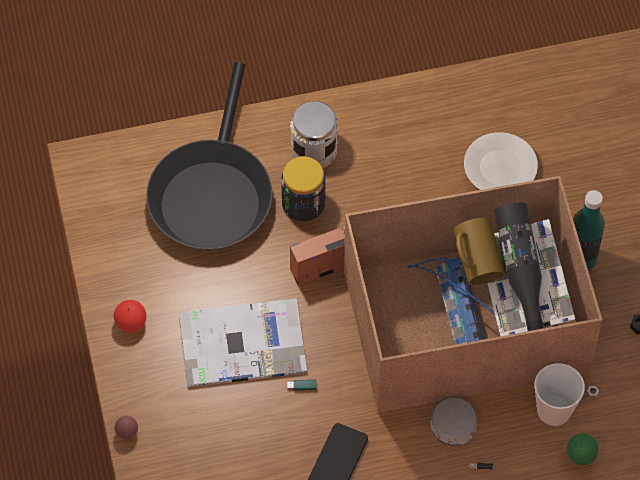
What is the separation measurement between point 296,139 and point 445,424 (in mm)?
630

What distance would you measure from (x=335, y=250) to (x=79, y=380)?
1194 millimetres

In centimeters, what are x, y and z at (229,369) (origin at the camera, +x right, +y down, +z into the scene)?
(-16.7, 23.8, 428.1)

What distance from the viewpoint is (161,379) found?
4.28 m

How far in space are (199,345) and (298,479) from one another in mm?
322

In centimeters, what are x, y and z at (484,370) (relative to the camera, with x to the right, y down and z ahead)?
(29.6, 23.5, 418.2)

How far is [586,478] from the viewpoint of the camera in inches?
164.95

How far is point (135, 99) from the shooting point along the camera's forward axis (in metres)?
5.68

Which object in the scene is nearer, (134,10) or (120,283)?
(120,283)

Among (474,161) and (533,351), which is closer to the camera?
(533,351)

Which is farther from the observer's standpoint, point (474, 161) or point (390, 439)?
point (474, 161)

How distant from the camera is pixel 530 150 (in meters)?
4.50

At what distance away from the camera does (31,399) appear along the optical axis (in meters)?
5.29

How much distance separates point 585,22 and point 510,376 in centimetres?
177.7

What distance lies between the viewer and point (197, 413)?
425.0 cm

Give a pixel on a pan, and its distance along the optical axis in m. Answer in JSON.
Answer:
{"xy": [211, 187], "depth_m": 4.474}

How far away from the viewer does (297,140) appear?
4421 mm

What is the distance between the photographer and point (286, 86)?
5697 mm
